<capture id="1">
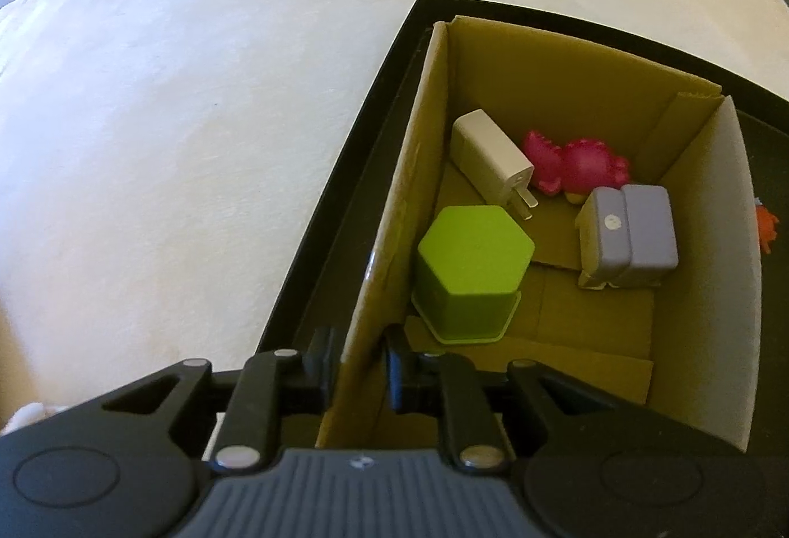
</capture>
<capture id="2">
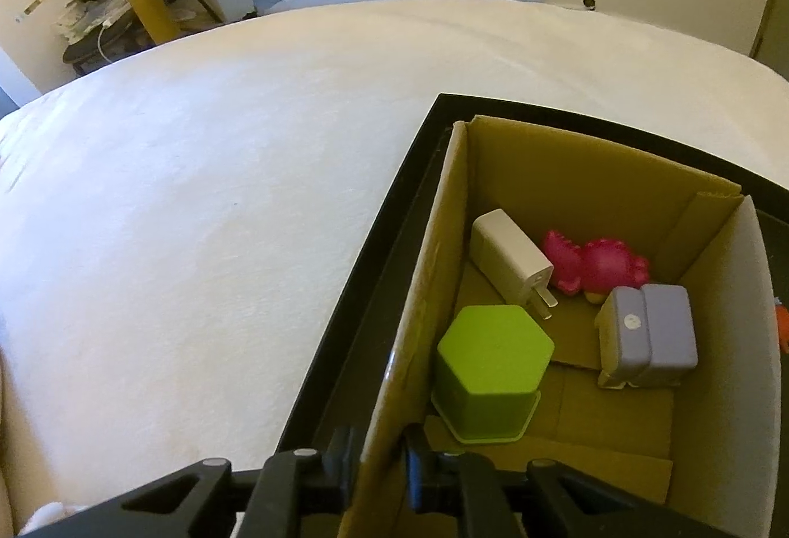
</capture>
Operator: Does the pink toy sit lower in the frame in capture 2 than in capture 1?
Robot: yes
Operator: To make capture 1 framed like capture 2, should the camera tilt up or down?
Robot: up
